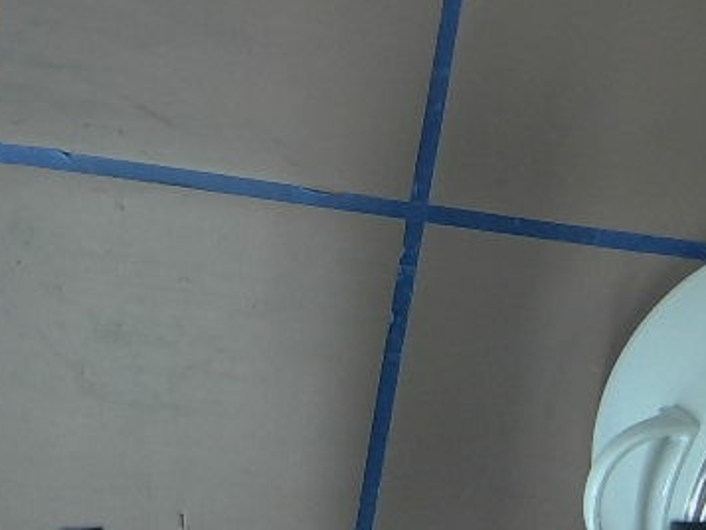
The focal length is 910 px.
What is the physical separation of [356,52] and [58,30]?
0.511ft

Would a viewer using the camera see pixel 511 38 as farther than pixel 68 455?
No

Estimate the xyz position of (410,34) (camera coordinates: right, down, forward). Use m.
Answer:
(0.030, -0.120, 0.472)

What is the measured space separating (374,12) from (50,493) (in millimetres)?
321

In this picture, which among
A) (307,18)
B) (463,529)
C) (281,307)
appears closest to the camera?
(307,18)

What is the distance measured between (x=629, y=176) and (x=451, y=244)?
0.101 meters

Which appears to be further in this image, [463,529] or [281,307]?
[463,529]

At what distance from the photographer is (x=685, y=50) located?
1.576ft

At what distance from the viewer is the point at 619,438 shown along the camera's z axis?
0.396 metres

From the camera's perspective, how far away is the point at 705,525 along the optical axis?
14.6cm

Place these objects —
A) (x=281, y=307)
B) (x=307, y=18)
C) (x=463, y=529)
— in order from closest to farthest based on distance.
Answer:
1. (x=307, y=18)
2. (x=281, y=307)
3. (x=463, y=529)

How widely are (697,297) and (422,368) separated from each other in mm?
147

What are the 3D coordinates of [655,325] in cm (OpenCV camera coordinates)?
(15.0, 3.0, 46.5)

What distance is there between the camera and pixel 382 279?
500 mm

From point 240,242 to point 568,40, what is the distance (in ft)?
0.666

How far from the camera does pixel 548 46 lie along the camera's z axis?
0.477 meters

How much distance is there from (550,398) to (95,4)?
32.5cm

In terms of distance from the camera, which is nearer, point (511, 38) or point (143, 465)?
point (511, 38)

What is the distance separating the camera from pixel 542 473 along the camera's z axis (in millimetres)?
527

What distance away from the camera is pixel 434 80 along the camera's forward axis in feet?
1.568

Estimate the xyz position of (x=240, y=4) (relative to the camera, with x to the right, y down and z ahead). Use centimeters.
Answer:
(-5.8, -13.5, 46.5)

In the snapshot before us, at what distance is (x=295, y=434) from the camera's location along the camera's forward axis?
0.516 meters

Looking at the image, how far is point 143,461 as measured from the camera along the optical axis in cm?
51.6
